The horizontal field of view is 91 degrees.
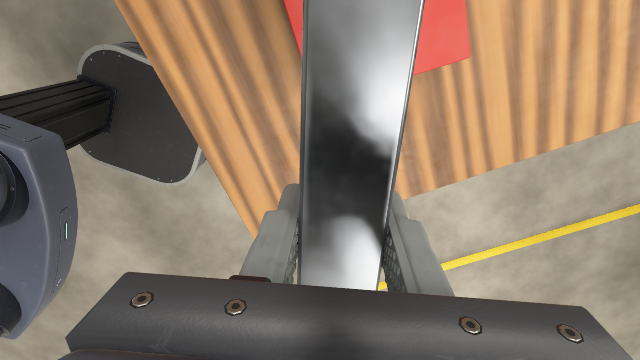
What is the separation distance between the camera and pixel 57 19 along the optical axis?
1.253m

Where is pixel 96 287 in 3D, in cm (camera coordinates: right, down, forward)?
(-133.1, 64.0, 186.5)

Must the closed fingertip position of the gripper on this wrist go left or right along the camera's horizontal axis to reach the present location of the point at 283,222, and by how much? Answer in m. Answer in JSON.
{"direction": "left", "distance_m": 0.025}

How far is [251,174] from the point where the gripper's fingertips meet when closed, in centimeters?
48.2

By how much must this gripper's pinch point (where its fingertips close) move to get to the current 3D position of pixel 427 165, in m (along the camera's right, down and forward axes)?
(0.204, -0.041, 0.461)

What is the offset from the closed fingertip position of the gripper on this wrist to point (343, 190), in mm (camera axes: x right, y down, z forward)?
(-2, -8, -46)

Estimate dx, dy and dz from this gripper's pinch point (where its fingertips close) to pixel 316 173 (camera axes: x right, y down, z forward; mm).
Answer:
(-12, -15, -48)

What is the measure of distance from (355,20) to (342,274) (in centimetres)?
9.7

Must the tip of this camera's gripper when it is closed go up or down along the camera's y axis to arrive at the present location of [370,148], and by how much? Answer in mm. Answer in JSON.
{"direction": "up", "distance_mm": 23}

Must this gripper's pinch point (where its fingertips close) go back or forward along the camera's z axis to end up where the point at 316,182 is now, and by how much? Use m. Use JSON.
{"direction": "back", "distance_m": 0.047}

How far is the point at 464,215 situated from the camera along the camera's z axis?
1719 mm

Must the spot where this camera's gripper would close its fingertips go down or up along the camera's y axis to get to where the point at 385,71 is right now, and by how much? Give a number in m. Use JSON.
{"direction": "up", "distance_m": 0.047}

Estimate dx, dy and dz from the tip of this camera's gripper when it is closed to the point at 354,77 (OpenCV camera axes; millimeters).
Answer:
(0, -45, -63)

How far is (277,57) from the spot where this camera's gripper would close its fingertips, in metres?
0.434

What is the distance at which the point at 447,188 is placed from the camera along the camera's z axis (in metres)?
1.642

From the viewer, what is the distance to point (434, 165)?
0.625m

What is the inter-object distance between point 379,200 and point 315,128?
0.036 meters

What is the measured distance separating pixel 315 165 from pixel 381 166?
2.4cm

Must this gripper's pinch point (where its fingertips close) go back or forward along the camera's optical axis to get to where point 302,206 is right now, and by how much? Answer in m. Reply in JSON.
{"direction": "back", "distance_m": 0.042}

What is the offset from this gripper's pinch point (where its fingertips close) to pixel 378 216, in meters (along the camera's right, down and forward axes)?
(0.012, 0.002, -0.042)
